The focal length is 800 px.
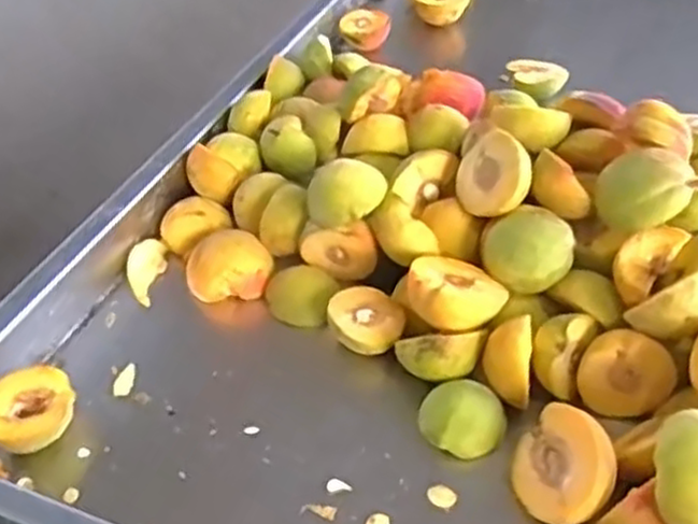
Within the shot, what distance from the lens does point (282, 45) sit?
2.777 feet

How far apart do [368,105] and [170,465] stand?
0.338 metres

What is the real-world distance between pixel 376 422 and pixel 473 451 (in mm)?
68

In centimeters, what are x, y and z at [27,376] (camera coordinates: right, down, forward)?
(-21.8, 7.7, 53.1)

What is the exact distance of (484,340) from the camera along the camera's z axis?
1.729ft

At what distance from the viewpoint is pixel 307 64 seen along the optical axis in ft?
2.622

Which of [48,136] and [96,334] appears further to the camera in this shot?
[48,136]

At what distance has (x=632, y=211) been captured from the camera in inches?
20.90

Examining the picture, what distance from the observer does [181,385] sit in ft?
1.841

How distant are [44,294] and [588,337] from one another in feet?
1.244

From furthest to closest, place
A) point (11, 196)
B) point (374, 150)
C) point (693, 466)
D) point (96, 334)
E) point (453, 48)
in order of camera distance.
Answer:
1. point (11, 196)
2. point (453, 48)
3. point (374, 150)
4. point (96, 334)
5. point (693, 466)

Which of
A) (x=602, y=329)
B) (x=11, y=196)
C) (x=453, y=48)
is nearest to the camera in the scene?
(x=602, y=329)

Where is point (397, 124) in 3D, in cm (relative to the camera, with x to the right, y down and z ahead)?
(4.0, -11.4, 66.4)

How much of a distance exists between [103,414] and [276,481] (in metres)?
0.139

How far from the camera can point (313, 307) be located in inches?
23.59

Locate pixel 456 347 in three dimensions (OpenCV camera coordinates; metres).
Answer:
(0.070, 0.055, 0.518)

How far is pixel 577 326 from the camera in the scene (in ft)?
1.722

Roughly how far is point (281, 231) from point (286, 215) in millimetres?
13

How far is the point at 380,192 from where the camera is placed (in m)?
0.597

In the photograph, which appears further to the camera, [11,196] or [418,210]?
[11,196]

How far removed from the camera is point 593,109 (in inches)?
24.01

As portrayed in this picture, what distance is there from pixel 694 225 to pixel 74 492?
439mm

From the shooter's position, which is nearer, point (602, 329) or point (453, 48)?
point (602, 329)
